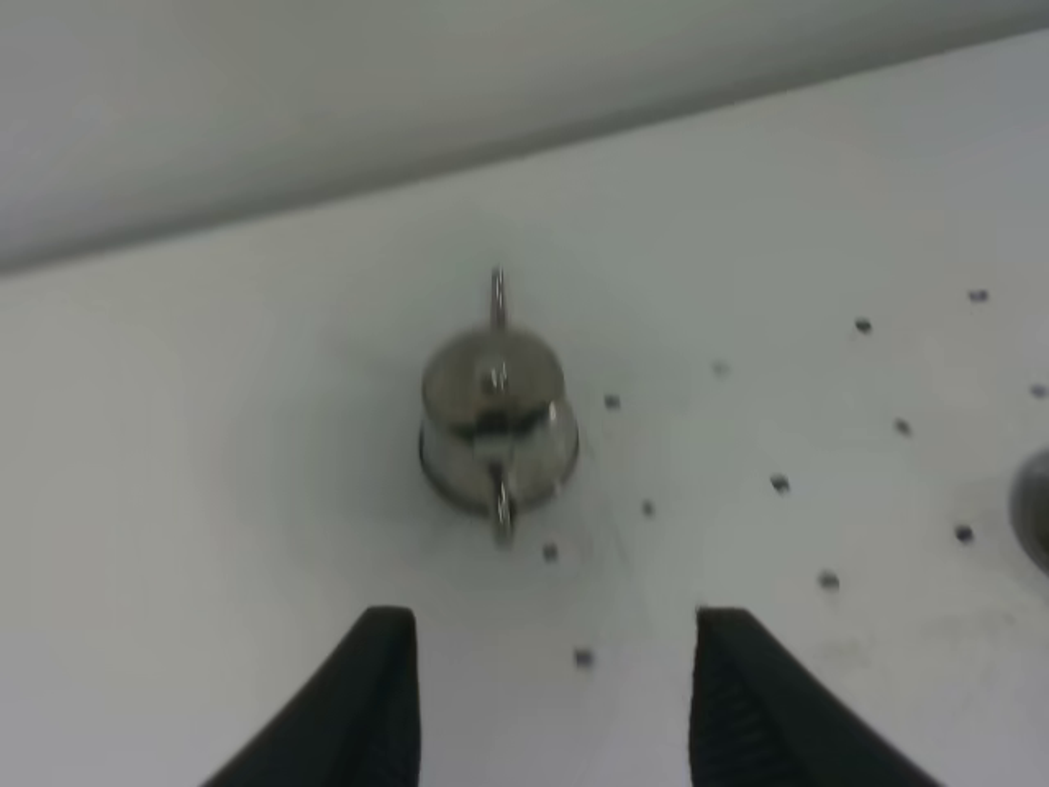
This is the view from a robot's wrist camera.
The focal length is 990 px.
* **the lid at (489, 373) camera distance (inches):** 20
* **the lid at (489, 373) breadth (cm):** 7
